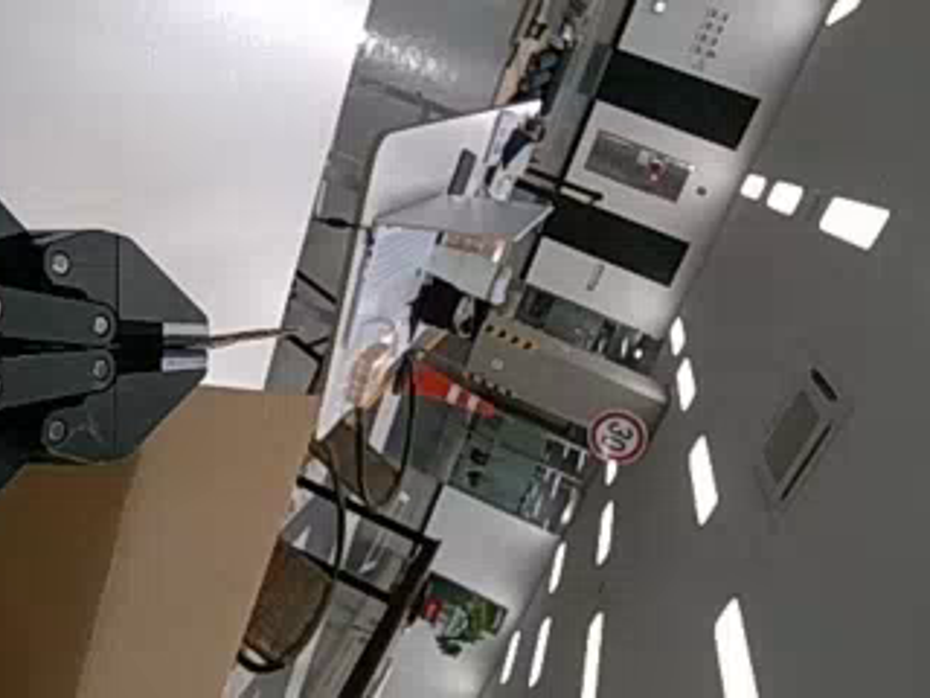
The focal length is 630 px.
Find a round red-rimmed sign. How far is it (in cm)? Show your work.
Location: (620, 428)
Edge pixels: (591, 426), (646, 445)
Size in the image = sqrt((646 - 591)**2 + (445 - 426)**2) = 58 px
Physical size ~ 48.1 cm
Depth = focal length * physical size / size in the image = 630 * 48.1 / 58 = 522.5 cm
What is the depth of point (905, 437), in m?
2.90
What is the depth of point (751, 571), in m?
3.87
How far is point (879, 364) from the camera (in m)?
3.39
